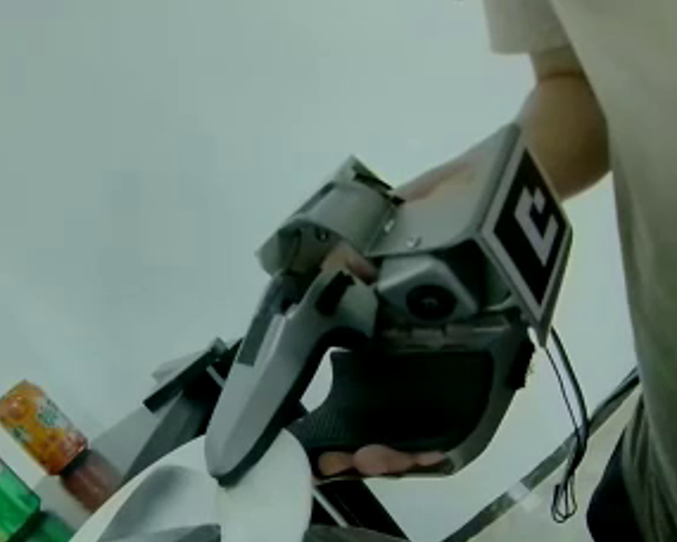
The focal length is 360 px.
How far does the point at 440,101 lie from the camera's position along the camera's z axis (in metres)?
0.851

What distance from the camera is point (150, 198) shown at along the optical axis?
0.648 m

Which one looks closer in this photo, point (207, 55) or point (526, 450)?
point (207, 55)

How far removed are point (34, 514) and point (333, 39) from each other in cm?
96.2

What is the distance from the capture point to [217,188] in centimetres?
69.0

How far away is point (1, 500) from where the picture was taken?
173 millimetres

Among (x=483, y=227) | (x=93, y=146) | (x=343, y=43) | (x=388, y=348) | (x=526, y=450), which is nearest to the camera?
(x=483, y=227)

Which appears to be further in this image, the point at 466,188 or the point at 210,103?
the point at 210,103

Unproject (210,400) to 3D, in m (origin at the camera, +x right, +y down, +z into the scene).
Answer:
(-0.126, 0.127, 0.324)

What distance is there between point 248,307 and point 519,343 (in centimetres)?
61.9

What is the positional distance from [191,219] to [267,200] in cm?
15.5

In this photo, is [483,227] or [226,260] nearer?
[483,227]

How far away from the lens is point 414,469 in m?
0.130

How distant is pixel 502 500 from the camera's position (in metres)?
0.969

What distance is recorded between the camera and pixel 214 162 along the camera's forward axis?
0.690 metres

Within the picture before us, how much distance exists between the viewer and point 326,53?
30.24 inches

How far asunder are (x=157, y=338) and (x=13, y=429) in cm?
38.6

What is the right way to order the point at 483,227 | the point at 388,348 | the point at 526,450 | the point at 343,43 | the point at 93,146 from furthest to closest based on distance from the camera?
the point at 526,450
the point at 343,43
the point at 93,146
the point at 388,348
the point at 483,227

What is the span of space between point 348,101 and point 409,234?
732 mm

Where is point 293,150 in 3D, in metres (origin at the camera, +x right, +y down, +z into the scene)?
(-0.086, -0.247, 0.742)

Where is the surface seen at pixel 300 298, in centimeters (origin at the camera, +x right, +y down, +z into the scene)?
(-1.8, 1.3, 17.7)

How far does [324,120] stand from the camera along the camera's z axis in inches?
30.06

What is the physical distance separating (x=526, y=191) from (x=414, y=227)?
4.4 centimetres
